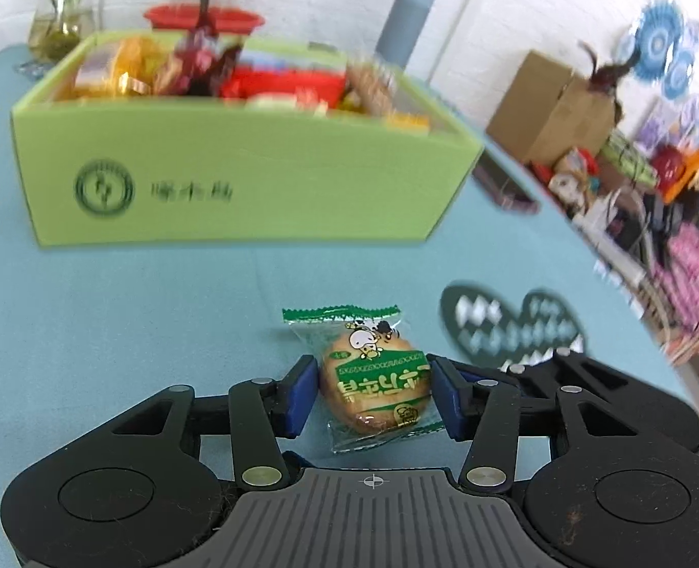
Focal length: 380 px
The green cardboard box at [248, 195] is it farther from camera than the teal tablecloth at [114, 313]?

yes

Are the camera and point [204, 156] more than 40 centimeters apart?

no

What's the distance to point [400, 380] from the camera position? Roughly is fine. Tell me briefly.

14 centimeters, roughly.

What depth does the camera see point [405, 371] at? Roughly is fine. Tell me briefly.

Around 14 centimeters.

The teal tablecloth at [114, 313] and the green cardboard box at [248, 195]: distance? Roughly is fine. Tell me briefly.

approx 10 centimeters

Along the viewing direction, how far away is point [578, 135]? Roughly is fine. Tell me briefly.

Looks like 72 centimeters.

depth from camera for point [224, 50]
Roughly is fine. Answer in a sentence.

I'd say 16 centimeters.

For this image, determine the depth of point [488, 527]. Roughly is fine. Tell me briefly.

5 centimeters.

